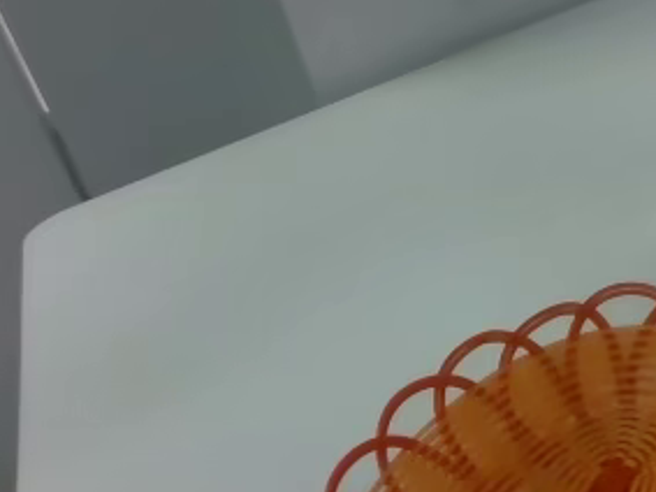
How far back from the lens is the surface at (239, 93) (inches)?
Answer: I'd say 47.8 inches.
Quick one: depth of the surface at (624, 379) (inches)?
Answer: Roughly 19.4 inches.
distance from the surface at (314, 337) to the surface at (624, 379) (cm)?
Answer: About 17.9 centimetres, straight-line.
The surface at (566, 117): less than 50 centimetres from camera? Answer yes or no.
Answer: No
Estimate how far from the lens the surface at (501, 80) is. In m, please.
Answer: It's 0.835 metres away.
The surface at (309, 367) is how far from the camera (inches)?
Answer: The camera is 23.9 inches from the surface at (309, 367).
